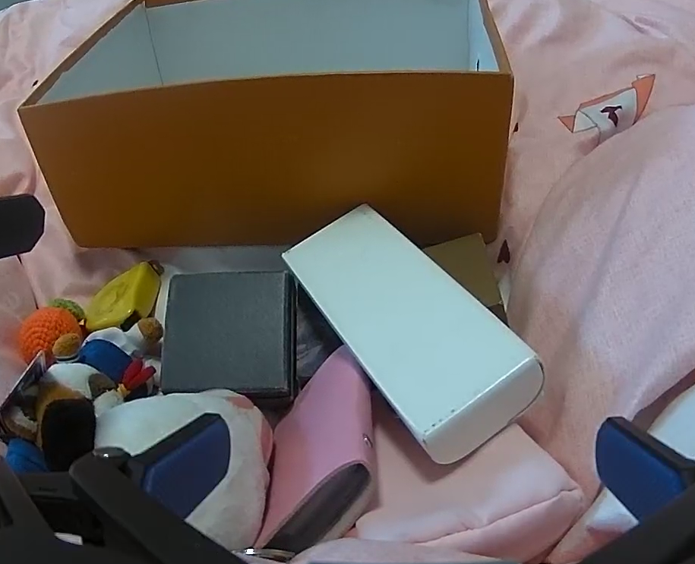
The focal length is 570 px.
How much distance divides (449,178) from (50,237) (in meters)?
0.303

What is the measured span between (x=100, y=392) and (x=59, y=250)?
18.5 cm

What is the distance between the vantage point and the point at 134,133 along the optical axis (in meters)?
0.314

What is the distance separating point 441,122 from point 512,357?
14.0 centimetres

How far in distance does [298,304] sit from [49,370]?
0.150 metres

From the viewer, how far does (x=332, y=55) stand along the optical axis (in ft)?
1.611

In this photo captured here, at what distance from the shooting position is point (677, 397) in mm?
203

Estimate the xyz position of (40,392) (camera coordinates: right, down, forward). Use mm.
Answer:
(-146, 51, 238)

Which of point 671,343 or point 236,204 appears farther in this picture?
point 236,204

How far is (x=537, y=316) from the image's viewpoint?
0.291m

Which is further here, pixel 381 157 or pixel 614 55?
pixel 614 55

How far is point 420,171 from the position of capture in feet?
1.064

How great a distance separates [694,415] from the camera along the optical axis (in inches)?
7.39

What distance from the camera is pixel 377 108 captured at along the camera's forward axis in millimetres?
295

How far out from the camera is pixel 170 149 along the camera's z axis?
322mm

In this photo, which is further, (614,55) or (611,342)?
(614,55)

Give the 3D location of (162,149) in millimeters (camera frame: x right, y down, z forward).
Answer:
(-112, -79, 322)
